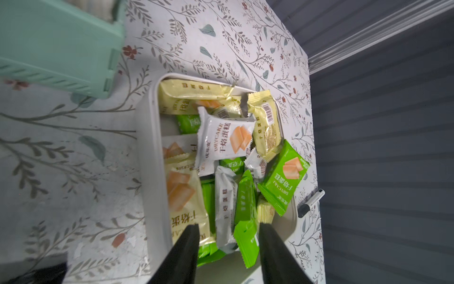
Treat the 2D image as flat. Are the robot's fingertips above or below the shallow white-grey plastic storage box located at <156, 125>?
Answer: below
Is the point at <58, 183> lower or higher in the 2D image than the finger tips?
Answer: higher
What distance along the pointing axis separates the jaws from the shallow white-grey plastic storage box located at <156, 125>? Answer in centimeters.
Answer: 5.0 cm
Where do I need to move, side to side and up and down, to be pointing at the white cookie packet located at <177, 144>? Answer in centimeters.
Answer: left by 5.0 cm, up by 1.2 cm
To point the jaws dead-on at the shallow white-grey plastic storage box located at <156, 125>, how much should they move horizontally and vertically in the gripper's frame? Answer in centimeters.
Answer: left by 5.2 cm, up by 4.4 cm
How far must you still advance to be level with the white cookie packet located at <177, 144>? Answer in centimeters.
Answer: 8.2 cm
